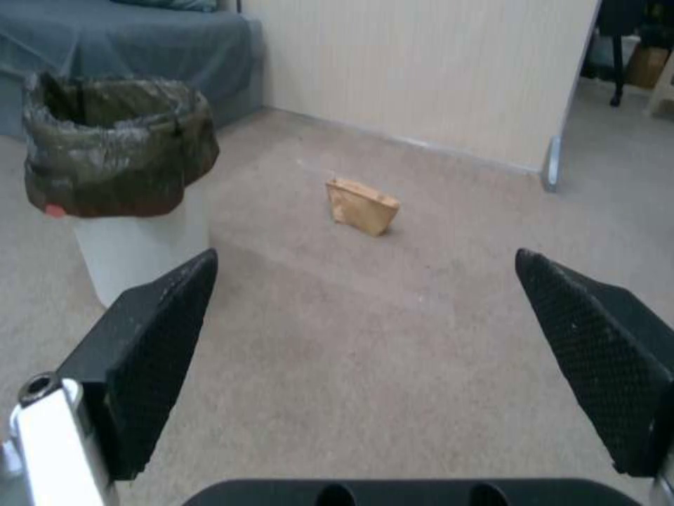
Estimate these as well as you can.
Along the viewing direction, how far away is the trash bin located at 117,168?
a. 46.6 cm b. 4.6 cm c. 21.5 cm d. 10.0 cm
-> a.
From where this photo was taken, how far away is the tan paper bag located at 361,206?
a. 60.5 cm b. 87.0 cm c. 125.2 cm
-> b.
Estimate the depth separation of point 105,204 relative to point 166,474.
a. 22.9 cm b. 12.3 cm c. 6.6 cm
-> c.
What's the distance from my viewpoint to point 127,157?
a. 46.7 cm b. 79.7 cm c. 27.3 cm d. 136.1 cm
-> a.
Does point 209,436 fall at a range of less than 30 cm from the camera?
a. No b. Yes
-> a.
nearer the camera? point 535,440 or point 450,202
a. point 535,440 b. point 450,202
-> a.
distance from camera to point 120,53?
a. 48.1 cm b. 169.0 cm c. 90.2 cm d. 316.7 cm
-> c.
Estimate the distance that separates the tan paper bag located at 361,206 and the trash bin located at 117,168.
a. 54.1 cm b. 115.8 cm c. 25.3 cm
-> a.
